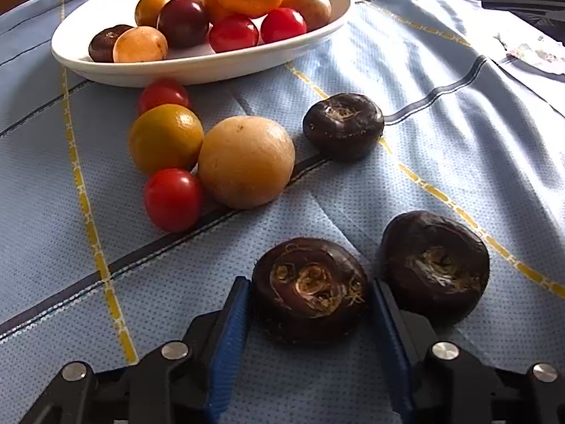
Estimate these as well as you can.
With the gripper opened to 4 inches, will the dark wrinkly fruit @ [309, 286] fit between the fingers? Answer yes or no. yes
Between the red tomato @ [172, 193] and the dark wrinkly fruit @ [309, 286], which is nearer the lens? the dark wrinkly fruit
